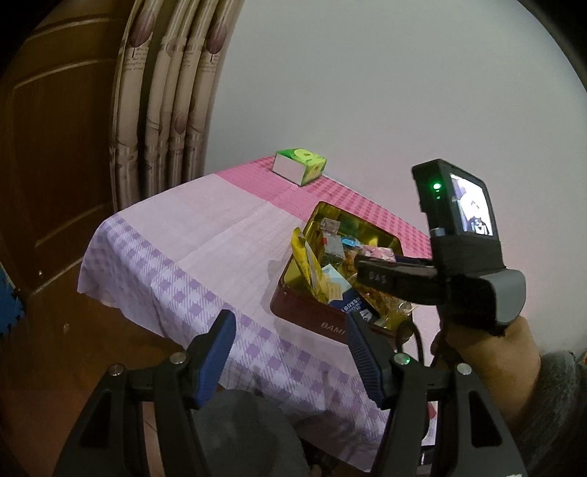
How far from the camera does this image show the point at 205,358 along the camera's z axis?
7.4 centimetres

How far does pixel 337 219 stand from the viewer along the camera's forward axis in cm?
42.1

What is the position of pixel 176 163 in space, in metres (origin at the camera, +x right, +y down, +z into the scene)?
(-0.458, -0.360, 0.777)

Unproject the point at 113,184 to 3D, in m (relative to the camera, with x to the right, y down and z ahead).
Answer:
(-0.633, -0.247, 0.599)

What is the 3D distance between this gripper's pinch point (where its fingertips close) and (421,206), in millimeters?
114

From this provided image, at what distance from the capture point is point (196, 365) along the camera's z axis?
7.0 cm

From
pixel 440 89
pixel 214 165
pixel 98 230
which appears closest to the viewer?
pixel 98 230

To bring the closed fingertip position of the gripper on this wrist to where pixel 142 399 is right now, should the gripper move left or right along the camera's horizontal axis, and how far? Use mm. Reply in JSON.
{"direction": "left", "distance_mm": 54}

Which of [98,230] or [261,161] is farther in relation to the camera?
[261,161]

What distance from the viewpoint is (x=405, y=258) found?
0.241 meters

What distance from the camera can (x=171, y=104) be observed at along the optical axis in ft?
1.936

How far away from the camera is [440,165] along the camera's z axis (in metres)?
0.118

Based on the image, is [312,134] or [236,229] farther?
[312,134]

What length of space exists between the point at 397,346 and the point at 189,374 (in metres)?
0.242

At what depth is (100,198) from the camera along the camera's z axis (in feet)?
2.127

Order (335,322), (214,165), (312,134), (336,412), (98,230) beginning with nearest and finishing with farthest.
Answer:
(336,412), (335,322), (98,230), (312,134), (214,165)

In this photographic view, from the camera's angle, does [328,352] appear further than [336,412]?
Yes

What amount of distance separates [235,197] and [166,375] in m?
0.396

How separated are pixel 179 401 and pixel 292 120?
0.745 m

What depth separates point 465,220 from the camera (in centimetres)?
10.9

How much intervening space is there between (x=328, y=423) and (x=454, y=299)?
0.180 meters

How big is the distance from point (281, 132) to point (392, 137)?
0.354 metres

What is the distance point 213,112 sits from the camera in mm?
744

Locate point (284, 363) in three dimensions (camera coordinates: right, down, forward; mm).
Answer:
(-6, 116, 216)

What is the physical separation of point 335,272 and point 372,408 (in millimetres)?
192

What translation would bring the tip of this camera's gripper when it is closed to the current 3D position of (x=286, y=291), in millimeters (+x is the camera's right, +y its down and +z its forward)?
(-3, 5, 102)

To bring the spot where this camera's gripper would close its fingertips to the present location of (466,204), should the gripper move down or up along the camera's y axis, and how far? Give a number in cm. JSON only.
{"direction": "up", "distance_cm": 6.7}
